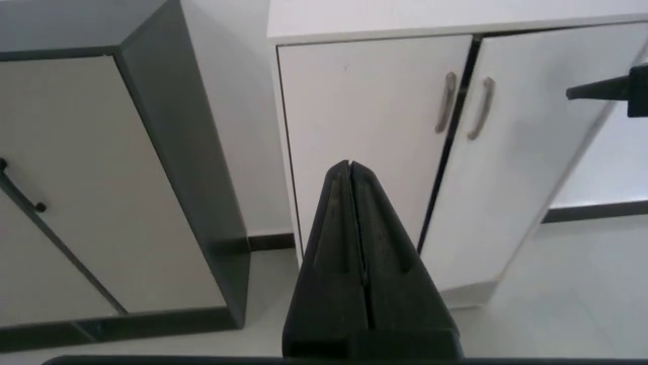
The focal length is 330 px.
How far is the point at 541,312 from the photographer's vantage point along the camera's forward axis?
2.980ft

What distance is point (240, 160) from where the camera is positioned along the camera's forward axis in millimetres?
843

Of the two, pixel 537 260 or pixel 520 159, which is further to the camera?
pixel 537 260

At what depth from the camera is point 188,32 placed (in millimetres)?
623

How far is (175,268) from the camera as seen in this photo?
66.8cm

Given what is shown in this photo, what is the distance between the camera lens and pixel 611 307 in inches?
35.86

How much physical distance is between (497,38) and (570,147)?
0.256 meters

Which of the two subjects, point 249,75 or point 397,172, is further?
point 249,75

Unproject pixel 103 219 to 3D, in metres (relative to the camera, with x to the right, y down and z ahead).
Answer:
(-0.362, 0.051, 0.558)

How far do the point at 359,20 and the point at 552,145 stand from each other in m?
0.365

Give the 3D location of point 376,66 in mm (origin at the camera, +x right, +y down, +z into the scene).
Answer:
(68, -151, 411)

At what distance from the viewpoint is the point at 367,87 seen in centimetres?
43.0

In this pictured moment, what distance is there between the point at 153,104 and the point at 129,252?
1.047ft

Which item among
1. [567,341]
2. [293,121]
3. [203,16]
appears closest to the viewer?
[293,121]

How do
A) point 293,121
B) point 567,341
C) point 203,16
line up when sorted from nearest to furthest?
point 293,121, point 203,16, point 567,341

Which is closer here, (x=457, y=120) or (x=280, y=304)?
(x=457, y=120)

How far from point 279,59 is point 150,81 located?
189 mm

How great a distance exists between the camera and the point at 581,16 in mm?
395

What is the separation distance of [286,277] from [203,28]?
2.294 ft

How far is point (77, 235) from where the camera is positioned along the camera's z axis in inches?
22.97

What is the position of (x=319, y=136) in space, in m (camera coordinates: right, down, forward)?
(-0.002, -0.074, 0.477)

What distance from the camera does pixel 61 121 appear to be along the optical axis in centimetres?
42.8

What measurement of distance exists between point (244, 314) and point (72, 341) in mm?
448
